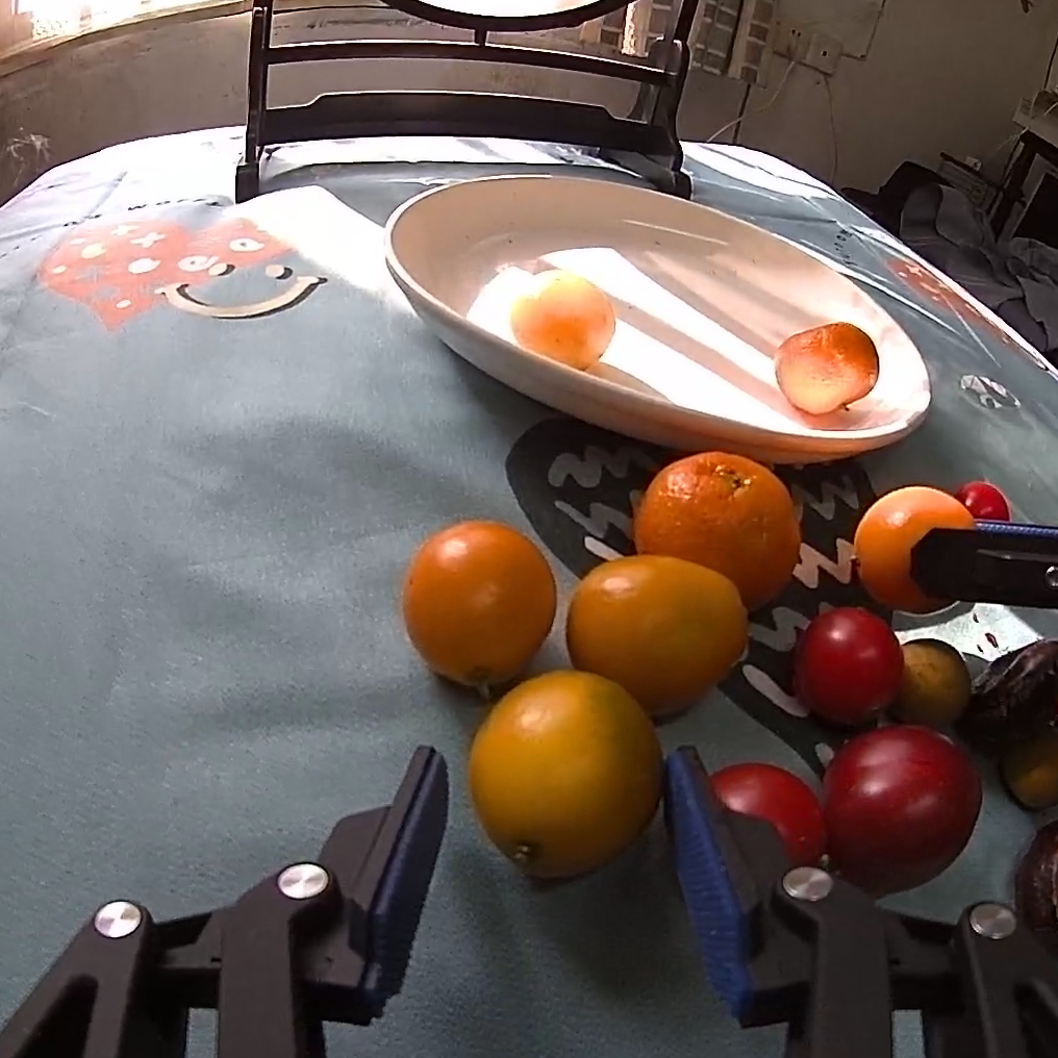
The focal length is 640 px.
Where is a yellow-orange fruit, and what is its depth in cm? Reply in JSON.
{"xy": [563, 786], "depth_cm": 10.7}
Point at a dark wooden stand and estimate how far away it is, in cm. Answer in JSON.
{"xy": [458, 117], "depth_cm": 40.7}
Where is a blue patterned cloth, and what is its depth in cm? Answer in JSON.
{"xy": [134, 561], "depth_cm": 15.1}
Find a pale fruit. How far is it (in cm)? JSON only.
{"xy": [563, 316], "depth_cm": 20.8}
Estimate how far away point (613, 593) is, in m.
0.140
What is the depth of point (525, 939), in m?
0.117
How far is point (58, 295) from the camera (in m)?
0.219
